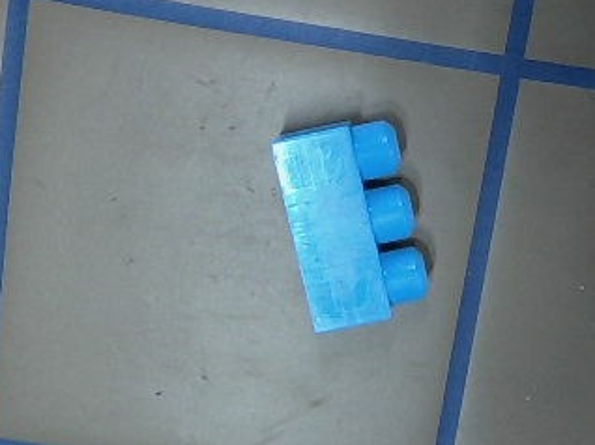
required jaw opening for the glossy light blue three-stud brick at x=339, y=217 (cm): 5.7
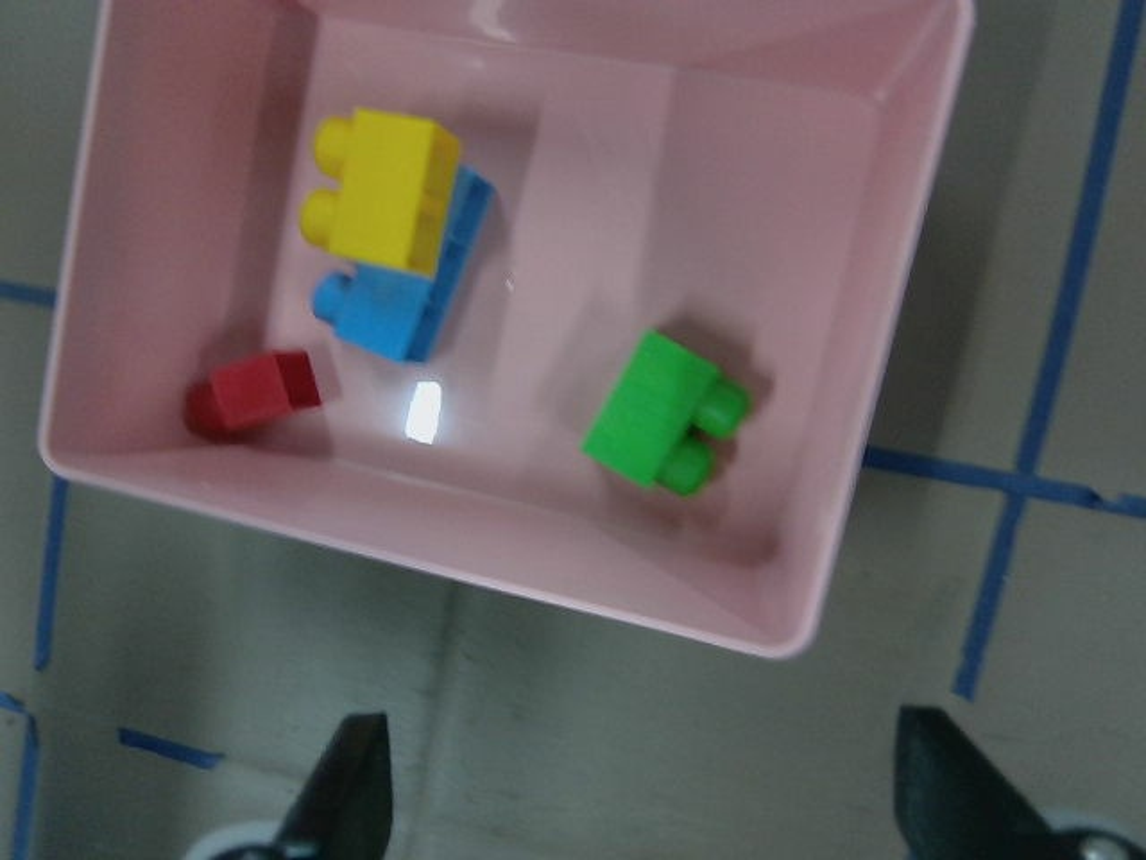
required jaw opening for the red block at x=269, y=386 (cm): 3.2
